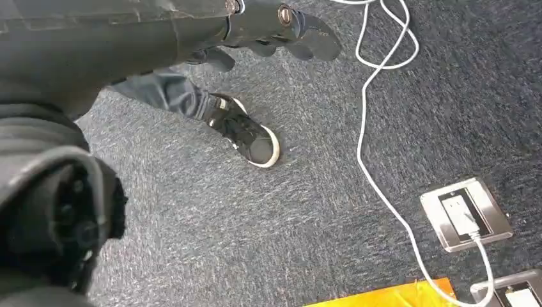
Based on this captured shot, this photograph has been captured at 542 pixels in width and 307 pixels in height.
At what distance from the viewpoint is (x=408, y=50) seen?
0.686 m

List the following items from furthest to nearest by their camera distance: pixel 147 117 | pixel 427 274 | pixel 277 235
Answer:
pixel 147 117 → pixel 277 235 → pixel 427 274

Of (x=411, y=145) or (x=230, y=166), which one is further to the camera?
(x=230, y=166)

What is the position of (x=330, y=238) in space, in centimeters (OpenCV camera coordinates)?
(13.0, 19.7, 64.6)

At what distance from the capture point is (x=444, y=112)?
61.3 cm

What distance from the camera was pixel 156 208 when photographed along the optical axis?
0.905 m

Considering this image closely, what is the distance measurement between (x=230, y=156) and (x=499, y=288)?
68.4 centimetres

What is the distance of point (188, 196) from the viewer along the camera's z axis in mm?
860

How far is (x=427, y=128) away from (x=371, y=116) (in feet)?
0.422

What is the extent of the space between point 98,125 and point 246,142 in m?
0.801

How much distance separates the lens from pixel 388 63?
69.9 centimetres

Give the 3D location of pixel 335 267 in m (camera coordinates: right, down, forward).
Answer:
(0.136, 0.257, 0.626)

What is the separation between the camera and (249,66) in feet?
2.922

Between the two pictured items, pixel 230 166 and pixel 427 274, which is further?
pixel 230 166

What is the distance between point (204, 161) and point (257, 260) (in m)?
0.348

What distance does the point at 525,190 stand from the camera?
0.521m

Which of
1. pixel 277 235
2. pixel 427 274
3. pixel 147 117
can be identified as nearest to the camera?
pixel 427 274

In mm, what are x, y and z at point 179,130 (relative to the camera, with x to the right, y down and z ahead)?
(-332, -84, 948)

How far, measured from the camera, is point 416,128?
629 mm

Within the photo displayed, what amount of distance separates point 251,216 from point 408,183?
1.319 feet

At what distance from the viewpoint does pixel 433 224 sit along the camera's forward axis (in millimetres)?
562

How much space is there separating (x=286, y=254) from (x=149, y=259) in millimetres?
474
